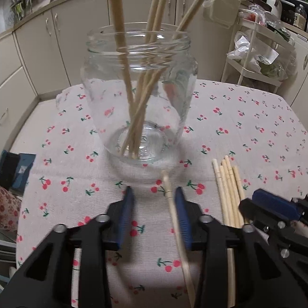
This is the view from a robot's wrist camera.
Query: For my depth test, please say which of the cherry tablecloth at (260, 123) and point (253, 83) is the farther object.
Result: point (253, 83)
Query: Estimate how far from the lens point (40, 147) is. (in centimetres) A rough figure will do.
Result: about 16 centimeters
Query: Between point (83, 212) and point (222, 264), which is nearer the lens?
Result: point (222, 264)
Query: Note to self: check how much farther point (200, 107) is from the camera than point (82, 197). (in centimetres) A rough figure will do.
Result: about 8 centimeters
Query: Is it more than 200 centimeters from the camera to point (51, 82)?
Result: no
